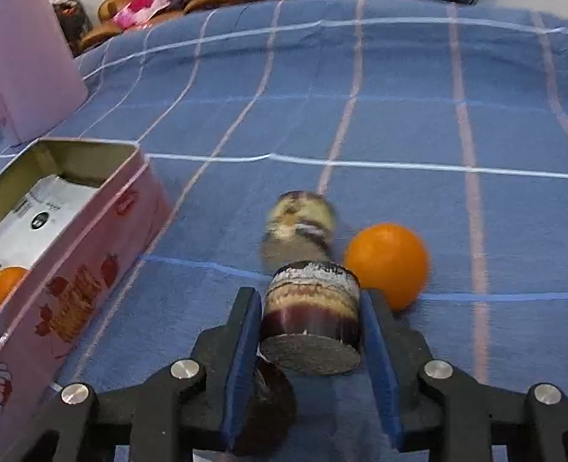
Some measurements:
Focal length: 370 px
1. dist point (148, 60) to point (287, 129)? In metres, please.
About 0.249m, straight-line.
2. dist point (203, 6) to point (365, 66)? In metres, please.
About 3.133m, straight-line.
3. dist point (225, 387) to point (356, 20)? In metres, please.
About 0.334m, straight-line.
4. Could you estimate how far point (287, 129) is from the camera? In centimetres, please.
Close to 27.2cm.
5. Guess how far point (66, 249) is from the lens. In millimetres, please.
161mm or so.
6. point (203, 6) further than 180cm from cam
Yes
